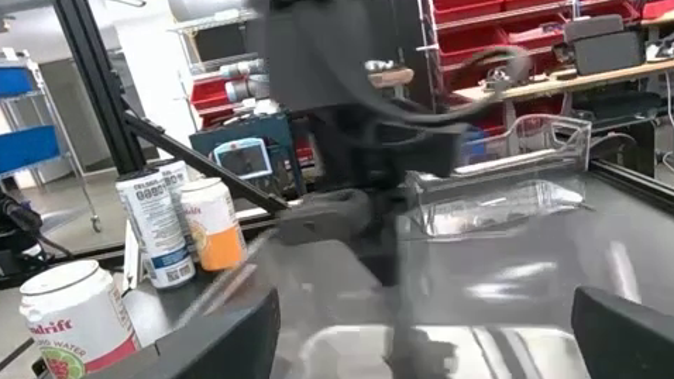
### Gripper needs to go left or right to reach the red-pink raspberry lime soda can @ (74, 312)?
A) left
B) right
A

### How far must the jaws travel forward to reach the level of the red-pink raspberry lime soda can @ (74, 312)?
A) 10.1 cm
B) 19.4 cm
B

